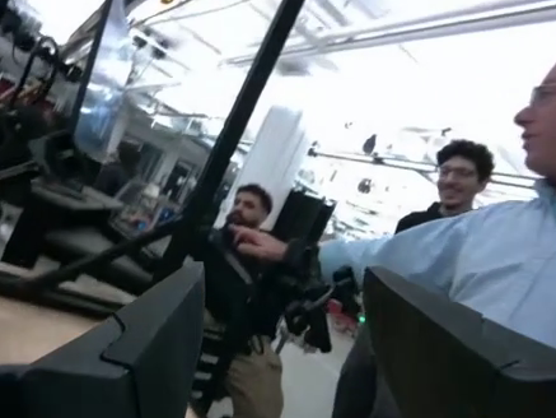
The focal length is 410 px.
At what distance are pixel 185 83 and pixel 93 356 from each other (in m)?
4.499

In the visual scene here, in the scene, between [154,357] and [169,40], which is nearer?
[154,357]

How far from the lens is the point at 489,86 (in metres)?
3.231

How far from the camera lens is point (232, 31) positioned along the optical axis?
3936 millimetres

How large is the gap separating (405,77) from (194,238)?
3230 millimetres

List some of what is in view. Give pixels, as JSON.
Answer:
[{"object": "pale blue shirt", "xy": [526, 269]}]

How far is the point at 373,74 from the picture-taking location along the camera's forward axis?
3.690 meters

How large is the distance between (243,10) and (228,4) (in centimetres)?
15.0

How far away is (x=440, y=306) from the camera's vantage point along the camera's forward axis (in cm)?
8.2

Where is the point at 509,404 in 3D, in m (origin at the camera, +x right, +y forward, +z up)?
(0.031, 0.058, -0.027)

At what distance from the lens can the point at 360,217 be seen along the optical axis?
3899mm

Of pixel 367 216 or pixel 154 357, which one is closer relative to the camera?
pixel 154 357

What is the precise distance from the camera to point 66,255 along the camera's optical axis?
709 mm

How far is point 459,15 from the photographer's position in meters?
2.514

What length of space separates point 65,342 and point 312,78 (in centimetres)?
382.4

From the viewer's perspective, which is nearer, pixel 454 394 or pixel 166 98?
pixel 454 394

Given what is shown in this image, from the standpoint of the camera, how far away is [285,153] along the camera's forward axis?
3.468 m

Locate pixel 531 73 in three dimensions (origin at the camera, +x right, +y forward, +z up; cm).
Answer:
(172.8, 293.5, 92.9)
